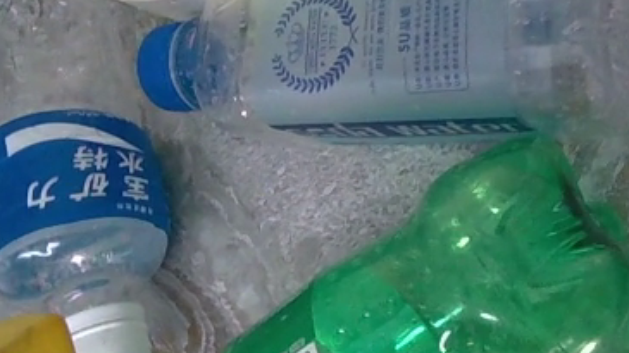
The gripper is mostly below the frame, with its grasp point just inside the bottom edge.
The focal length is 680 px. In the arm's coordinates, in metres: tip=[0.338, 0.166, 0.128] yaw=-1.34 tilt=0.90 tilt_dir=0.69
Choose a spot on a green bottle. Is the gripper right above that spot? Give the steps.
Green bottle: at (431, 348)
Spot straight below the gripper: (539, 336)
Gap right in the image ≈ -0.024 m
Gap up in the image ≈ -0.002 m
Image right, in the arm's axes = (cos(yaw), sin(yaw)) = (cos(-1.34), sin(-1.34)) = (0.229, -0.973)
Image up, in the arm's axes = (-sin(yaw), cos(yaw)) = (0.973, 0.229)
Move = gap right × image right + gap up × image up = -0.024 × (0.229, -0.973) + (-0.002) × (0.973, 0.229) = (-0.007, 0.023) m
New position = tip + move = (0.338, 0.166) + (-0.007, 0.023) = (0.331, 0.189) m
Length of the move = √((-0.007)² + 0.023²) = 0.024 m
Lined up (within 0.02 m)? 0.024 ≥ 0.02, so no
